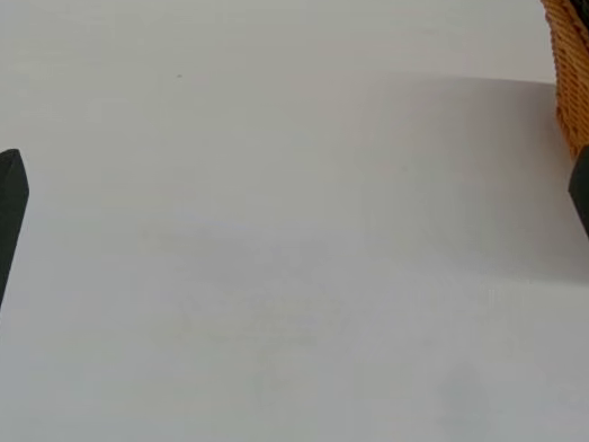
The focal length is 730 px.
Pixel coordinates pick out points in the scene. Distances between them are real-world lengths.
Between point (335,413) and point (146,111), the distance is 250 mm.
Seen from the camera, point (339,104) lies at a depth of 507 mm.
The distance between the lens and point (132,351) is 336 mm.
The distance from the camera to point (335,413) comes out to 323 mm.
